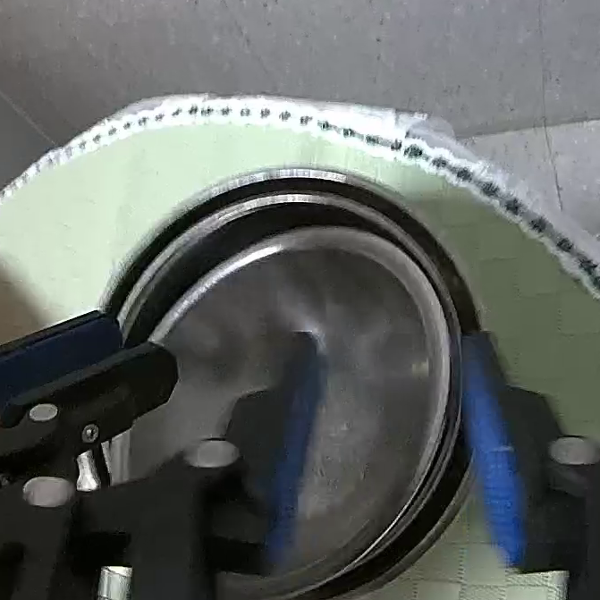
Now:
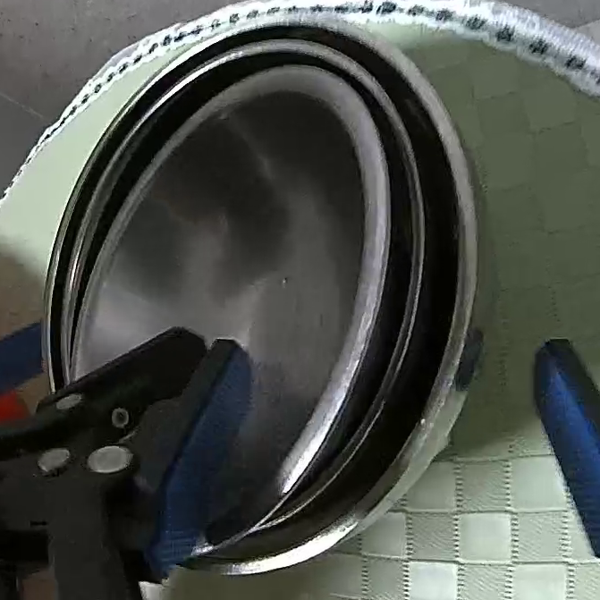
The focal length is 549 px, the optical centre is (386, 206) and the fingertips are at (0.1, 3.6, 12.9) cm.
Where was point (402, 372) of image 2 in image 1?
[431, 494]
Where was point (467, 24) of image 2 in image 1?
[482, 188]
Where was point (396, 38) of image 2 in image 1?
[421, 187]
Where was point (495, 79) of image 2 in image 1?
[499, 243]
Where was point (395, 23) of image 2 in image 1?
[420, 169]
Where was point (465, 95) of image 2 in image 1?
[471, 251]
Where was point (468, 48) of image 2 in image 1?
[480, 211]
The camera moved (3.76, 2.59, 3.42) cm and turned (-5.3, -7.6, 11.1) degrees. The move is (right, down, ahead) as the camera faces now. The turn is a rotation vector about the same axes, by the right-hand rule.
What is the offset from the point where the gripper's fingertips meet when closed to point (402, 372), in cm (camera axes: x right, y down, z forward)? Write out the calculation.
Same point in image 1: (431, 494)
Lens distortion: large, but it mostly cancels out here
Without the rotation = (431, 494) rotated by (5.3, 7.6, -11.1) degrees = (551, 418)
Parallax in x = 551 - 402 = 149 px
Pixels from centre = 551 - 386 = 165 px
Depth = (focal length * move right - pixels from centre * move ahead) / parallax = (549 * 3.76 - 165 * 3.42) / 149 = (2064.24 - 564.3) / 149 = 1499.94 / 149 = 10.1 cm
Right of the camera = (x - centre x) * depth / focal length = (402 - 386) * 10.1 / 549 = 0.3 cm
Down from the camera = (y - centre y) * depth / focal length = (372 - 206) * 10.1 / 549 = 3.1 cm
Offset = (right, down, depth) - fingertips = (0.3, 3.1, 10.1) - (0.1, 3.6, 12.9) = (0.2, -0.5, -2.8) cm
Between the fingers? maybe
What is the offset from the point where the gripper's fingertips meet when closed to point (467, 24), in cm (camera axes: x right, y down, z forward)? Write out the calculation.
Same point in image 1: (482, 188)
Lens distortion: too large to triangulate
Depth by eye ≈ 18.6 cm
Right of the camera ≈ 2.9 cm
Down from the camera ≈ -6.5 cm
Offset = (right, down, depth) - fingertips = (2.9, -6.5, 18.6) - (0.1, 3.6, 12.9) = (2.8, -10.1, 5.7) cm
Between the fingers? no
